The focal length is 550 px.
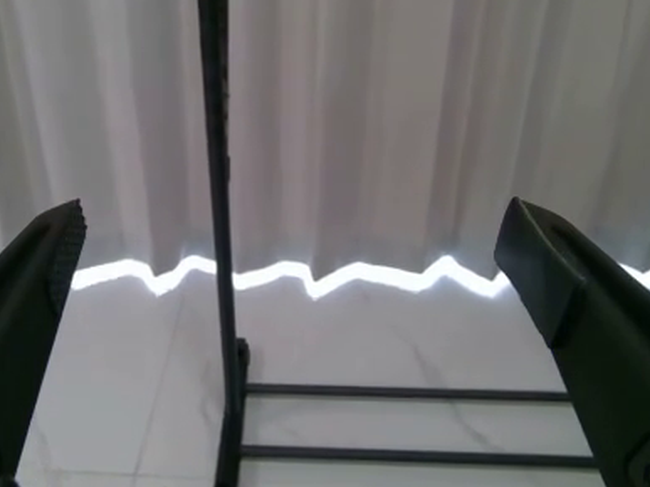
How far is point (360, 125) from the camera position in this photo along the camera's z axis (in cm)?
124.7

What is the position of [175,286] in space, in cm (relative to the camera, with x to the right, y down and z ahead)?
(-35.7, 10.3, 127.8)

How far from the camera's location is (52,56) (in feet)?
3.614

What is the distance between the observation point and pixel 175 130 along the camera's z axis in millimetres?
1214

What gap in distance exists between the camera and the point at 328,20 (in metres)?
1.123

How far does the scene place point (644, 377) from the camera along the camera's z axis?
0.175 metres

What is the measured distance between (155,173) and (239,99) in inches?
10.68

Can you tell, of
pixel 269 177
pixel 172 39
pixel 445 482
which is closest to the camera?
pixel 445 482

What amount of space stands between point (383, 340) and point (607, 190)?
64.8 cm

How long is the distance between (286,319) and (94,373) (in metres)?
0.422

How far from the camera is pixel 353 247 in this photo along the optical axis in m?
1.386

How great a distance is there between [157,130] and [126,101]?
0.091 metres

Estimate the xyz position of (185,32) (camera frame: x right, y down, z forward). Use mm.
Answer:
(-291, -443, 1110)

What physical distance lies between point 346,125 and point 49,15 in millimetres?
677

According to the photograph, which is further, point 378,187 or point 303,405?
point 378,187

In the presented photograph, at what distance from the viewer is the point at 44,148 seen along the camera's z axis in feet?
3.940

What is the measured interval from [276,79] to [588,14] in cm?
64.2

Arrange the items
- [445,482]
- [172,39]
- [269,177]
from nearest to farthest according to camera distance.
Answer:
[445,482], [172,39], [269,177]

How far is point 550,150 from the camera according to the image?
130.9cm

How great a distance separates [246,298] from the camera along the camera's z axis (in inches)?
50.19

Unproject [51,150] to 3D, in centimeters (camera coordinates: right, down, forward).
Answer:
(-64.0, -21.9, 120.5)

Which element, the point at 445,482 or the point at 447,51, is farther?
the point at 447,51

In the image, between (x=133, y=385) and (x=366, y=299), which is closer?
(x=133, y=385)
